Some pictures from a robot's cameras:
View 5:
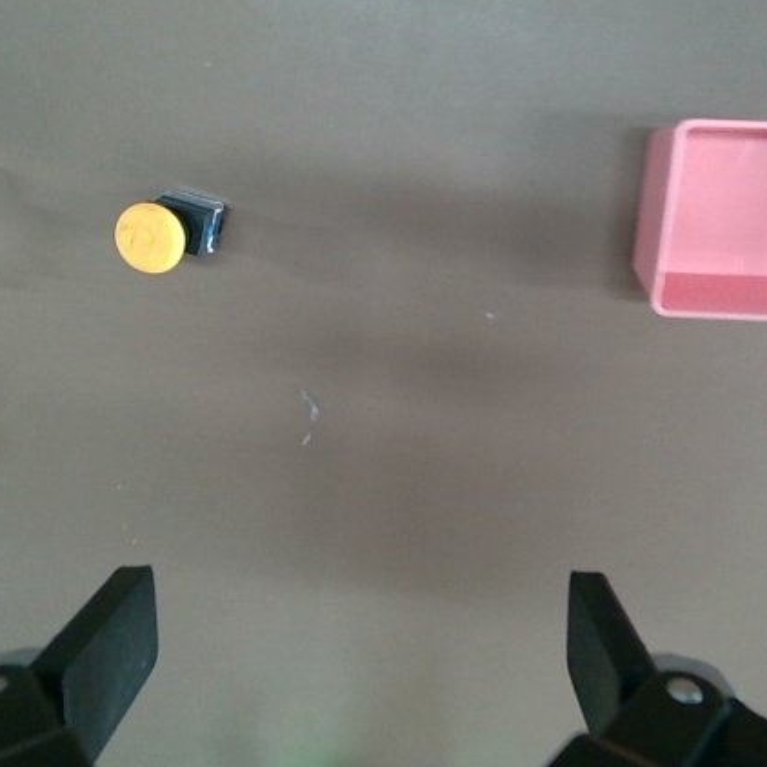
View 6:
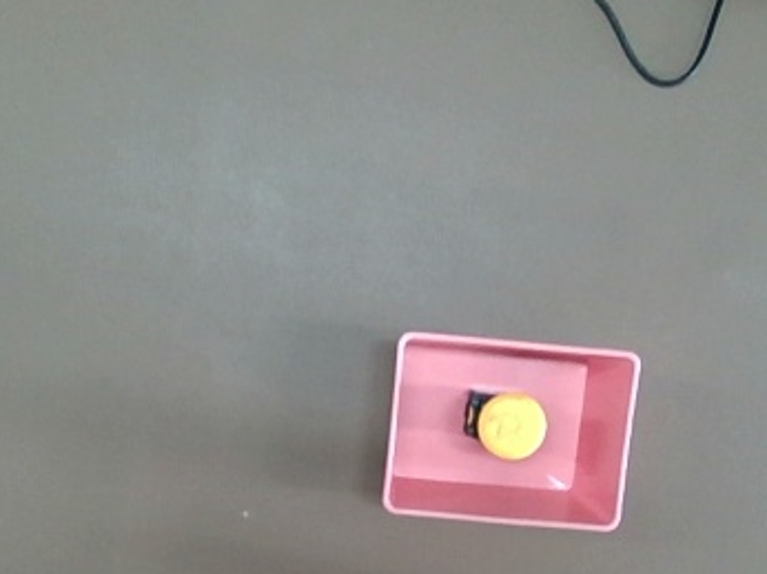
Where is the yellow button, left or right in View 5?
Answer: Left.
